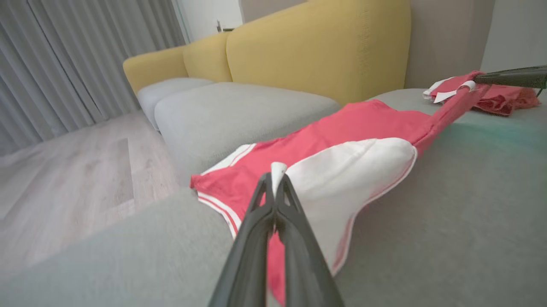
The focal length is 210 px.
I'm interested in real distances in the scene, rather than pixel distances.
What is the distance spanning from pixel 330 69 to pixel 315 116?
256 millimetres

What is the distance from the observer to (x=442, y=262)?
171 millimetres

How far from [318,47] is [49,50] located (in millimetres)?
3362

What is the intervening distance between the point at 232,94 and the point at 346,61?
49.7cm

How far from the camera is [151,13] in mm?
2756

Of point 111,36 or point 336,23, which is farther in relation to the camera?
point 111,36

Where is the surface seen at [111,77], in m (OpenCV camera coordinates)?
(-2.203, -1.154, 2.756)

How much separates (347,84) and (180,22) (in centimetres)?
313.5

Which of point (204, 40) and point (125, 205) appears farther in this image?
point (204, 40)

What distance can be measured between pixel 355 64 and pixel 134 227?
771 millimetres

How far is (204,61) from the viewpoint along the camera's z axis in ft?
6.04

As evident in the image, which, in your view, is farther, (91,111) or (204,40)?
(91,111)

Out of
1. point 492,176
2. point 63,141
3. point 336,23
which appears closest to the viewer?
point 492,176

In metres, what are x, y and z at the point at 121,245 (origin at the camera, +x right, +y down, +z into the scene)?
(-0.194, 0.107, 0.259)

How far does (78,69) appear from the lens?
8.315ft

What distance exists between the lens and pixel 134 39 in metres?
2.76

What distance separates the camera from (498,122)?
0.34 meters

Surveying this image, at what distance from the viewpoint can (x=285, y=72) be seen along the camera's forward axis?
1011 mm

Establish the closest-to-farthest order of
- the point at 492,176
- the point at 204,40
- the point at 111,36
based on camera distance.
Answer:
the point at 492,176, the point at 204,40, the point at 111,36

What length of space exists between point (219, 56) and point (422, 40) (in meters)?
1.29

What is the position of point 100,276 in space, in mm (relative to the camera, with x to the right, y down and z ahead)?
(-193, 128, 222)

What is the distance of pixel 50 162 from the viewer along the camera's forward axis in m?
1.75

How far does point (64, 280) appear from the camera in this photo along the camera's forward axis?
22.9 centimetres
